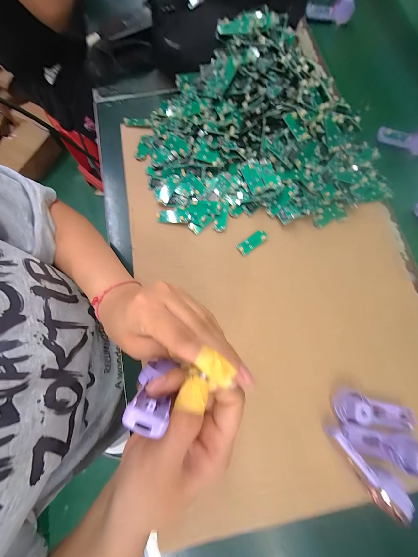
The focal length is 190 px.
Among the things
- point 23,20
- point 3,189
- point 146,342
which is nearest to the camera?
point 146,342

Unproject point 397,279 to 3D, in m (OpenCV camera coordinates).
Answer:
(0.276, 0.002, 0.281)

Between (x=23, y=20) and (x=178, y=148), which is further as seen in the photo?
(x=23, y=20)

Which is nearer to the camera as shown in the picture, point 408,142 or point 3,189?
point 3,189

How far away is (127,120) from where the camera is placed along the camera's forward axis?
328 millimetres

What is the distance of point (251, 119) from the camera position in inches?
10.69

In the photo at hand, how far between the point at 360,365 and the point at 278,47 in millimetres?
477

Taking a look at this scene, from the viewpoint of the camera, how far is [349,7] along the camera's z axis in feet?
1.372

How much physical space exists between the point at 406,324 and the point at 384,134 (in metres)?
0.329

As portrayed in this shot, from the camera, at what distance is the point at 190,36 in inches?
14.72

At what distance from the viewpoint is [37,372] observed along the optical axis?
0.547 ft

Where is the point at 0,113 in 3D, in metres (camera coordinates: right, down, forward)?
(-1.134, -0.898, 1.056)

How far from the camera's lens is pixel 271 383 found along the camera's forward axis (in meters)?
0.244

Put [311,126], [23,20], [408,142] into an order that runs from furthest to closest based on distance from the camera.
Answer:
[23,20], [408,142], [311,126]

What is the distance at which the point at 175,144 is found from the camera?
296 millimetres

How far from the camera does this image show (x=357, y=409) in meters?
0.219

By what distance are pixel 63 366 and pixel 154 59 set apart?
0.511 metres

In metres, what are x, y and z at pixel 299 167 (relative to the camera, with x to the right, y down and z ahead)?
(0.135, -0.166, 0.287)

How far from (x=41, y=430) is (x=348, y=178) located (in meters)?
0.476

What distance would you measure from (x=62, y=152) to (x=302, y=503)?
1.548 metres

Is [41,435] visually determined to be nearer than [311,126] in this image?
Yes

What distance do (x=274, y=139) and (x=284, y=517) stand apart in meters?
0.469

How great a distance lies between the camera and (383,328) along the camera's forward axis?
0.291 meters
